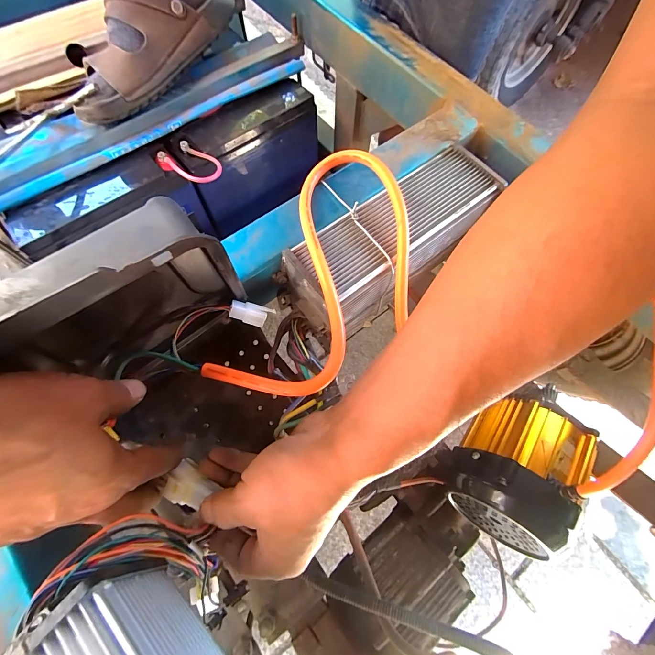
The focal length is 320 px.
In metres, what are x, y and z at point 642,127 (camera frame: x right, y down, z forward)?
(0.127, -0.081, 0.130)

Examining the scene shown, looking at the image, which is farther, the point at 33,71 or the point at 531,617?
the point at 531,617

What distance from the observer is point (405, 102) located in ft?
1.401

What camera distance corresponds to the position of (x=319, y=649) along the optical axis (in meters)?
0.355

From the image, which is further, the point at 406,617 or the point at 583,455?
the point at 583,455

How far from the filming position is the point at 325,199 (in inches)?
12.67

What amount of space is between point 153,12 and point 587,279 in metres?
0.562

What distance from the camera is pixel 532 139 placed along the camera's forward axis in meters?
0.356

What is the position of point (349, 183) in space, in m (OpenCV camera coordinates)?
(0.023, -0.146, 0.329)

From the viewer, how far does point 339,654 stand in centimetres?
35.4

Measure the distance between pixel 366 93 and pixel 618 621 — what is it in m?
1.087

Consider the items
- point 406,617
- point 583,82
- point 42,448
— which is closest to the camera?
point 42,448

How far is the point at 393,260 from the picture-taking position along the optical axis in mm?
293

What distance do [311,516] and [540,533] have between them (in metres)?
0.269

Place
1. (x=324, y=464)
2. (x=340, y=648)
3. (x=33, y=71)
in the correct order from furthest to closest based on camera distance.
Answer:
(x=33, y=71) > (x=340, y=648) > (x=324, y=464)

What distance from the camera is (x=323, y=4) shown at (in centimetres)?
44.9

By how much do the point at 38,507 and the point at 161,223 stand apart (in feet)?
0.486

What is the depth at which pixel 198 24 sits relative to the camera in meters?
0.432

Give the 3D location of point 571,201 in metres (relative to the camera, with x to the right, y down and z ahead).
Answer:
(0.104, -0.054, 0.138)

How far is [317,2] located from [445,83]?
23.5 centimetres

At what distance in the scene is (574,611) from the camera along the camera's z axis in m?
0.648

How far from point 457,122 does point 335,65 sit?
0.245 m

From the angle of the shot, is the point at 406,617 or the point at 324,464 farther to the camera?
the point at 406,617
